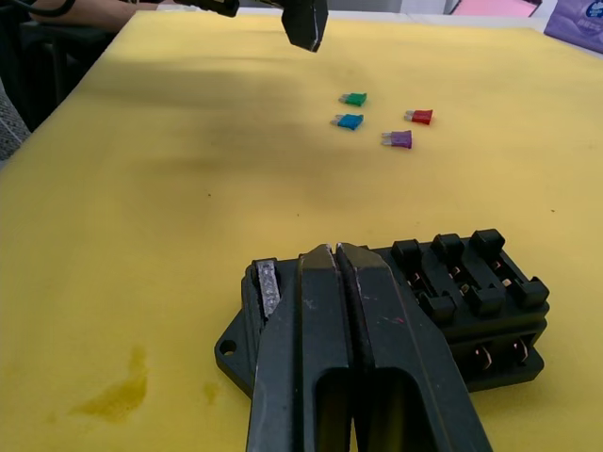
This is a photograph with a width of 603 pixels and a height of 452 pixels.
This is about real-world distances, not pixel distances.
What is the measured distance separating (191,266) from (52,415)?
0.06 metres

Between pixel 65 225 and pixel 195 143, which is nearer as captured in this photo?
pixel 65 225

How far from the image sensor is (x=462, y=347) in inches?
4.38

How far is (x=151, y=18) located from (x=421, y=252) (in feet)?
1.41

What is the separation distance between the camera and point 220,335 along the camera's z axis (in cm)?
12.5

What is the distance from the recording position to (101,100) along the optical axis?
0.26 meters

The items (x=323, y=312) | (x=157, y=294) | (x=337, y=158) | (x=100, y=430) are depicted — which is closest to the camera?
(x=323, y=312)

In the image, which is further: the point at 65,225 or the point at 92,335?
the point at 65,225

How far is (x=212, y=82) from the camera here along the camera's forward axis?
0.29 meters

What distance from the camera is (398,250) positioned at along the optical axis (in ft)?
0.46

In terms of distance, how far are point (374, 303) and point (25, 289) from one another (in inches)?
5.22

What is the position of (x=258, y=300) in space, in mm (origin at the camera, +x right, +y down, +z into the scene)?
(-14, 25, 118)

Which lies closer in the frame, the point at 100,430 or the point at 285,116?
the point at 100,430

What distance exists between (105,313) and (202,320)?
3.4 cm

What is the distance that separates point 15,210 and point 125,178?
4.9 cm

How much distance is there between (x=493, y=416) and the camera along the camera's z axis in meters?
0.11

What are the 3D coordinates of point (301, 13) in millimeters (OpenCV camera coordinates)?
(0, -94, 169)

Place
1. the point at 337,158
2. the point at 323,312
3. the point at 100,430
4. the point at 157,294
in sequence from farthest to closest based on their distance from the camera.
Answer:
the point at 337,158 > the point at 157,294 > the point at 100,430 > the point at 323,312

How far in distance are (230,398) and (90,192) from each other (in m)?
0.12

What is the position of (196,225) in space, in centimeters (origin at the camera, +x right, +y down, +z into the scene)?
(-4.7, 0.2, 16.4)

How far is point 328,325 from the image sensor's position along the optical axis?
6.3 centimetres

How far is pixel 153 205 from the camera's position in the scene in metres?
0.17

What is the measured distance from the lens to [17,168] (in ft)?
0.63
